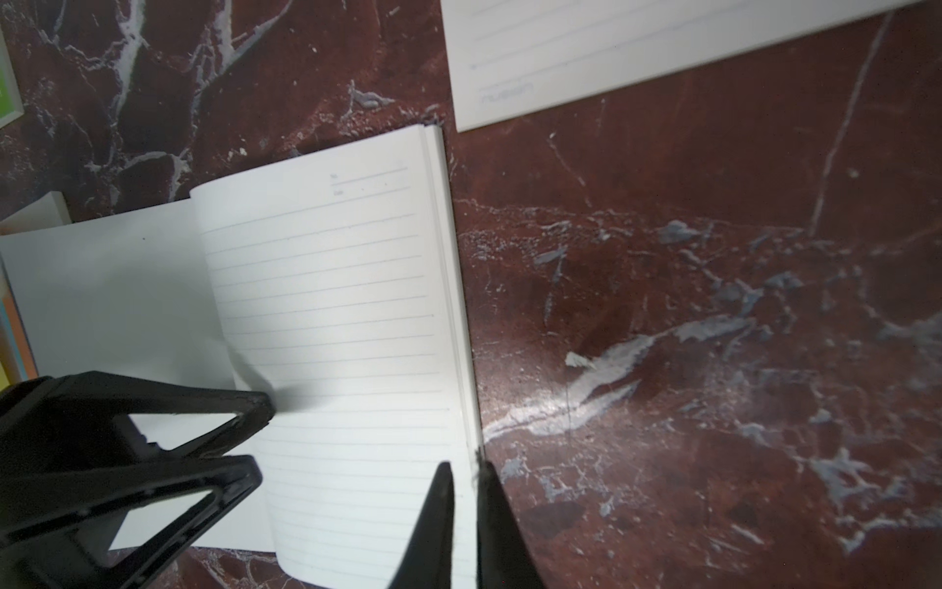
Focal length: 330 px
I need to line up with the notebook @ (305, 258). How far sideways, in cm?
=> left by 8.0 cm
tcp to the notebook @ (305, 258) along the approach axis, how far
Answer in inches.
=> 3.6 in
